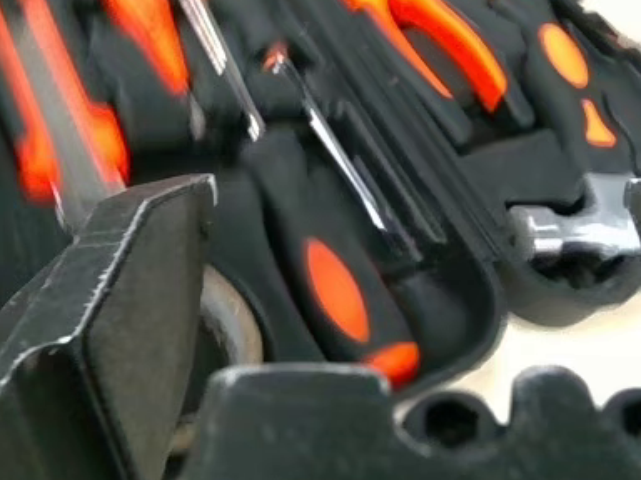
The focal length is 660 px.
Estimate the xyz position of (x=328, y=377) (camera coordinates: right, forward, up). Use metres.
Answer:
(0.001, 0.055, -0.011)

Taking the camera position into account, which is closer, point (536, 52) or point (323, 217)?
point (323, 217)

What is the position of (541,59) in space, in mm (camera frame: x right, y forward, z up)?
(94, 270, 77)

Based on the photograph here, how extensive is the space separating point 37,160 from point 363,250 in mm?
95

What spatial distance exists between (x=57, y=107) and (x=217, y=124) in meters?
0.047

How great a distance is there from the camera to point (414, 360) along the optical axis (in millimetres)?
187

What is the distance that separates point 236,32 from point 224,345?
0.417ft

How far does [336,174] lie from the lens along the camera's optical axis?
8.77 inches

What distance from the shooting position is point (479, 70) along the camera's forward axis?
259 mm

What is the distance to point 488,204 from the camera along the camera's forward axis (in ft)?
0.721

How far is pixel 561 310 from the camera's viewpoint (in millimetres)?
219

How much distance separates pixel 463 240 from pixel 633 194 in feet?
0.350

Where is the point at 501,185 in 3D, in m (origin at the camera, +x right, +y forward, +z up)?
(0.064, 0.229, 0.019)

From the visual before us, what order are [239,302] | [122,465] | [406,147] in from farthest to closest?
[406,147], [239,302], [122,465]

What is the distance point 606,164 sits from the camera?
248mm

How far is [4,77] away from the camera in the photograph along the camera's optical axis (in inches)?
7.87

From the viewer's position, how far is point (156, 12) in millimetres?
236

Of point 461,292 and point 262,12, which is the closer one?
point 461,292

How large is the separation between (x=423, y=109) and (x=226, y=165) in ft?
0.252

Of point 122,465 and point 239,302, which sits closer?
point 122,465

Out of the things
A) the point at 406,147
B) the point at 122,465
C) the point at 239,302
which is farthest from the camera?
the point at 406,147

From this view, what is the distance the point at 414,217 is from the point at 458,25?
0.099 metres

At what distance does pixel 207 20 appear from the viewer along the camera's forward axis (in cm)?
24.3
